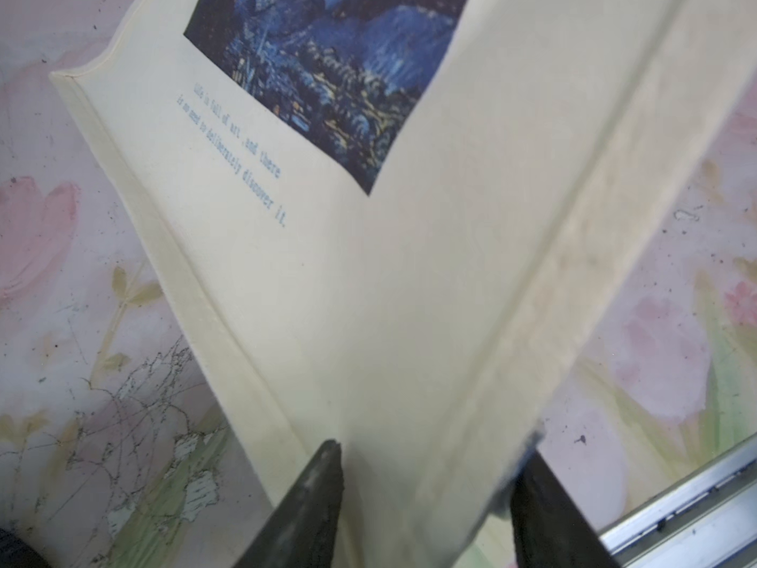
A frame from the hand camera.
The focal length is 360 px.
Tell me how far the end effector's fingertips are from the canvas bag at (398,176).
73 mm
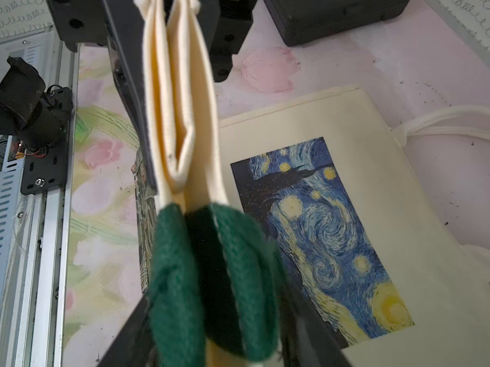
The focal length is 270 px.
Tell me how far the end effector's fingertips are from the plain cream bag at (468,348).
358 mm
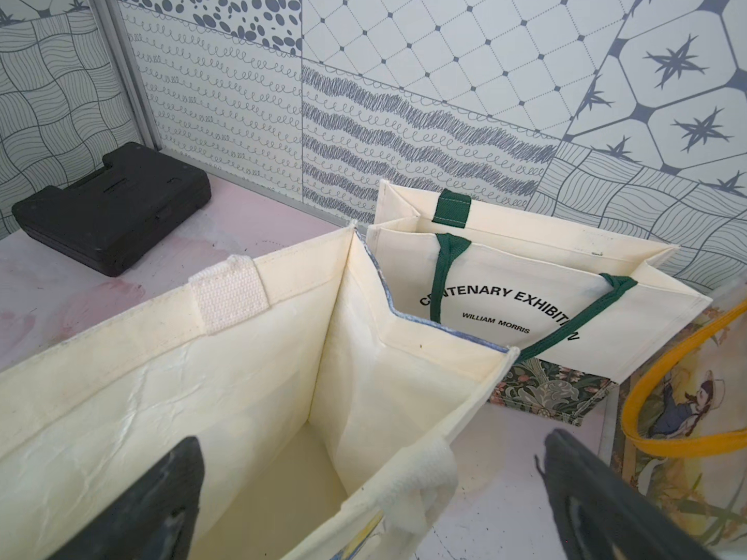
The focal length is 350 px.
Tell me how far the end effector's fingertips are from the yellow-handled bag at (721,408).
446 mm
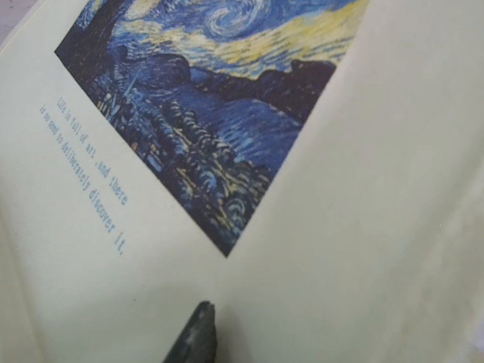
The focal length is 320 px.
Tell me how far the end effector's fingertips are from the canvas bag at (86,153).
116 mm
